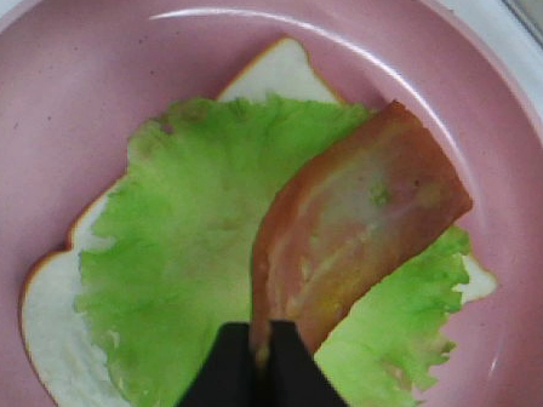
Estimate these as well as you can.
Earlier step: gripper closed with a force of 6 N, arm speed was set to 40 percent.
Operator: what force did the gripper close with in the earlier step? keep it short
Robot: 6 N
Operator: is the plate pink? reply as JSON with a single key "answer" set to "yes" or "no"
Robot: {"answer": "yes"}
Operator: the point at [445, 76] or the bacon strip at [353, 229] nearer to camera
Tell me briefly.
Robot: The bacon strip at [353, 229] is closer to the camera.
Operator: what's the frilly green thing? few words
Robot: a lettuce leaf
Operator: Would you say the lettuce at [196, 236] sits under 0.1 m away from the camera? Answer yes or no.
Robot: No.
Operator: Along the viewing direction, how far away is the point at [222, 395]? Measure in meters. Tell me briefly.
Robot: The depth is 0.088 m.
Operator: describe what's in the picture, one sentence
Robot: A dark gripper holds a strip of bacon over a lettuce leaf on a slice of bread, all on a pink plate.
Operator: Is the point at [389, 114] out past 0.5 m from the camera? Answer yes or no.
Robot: No.
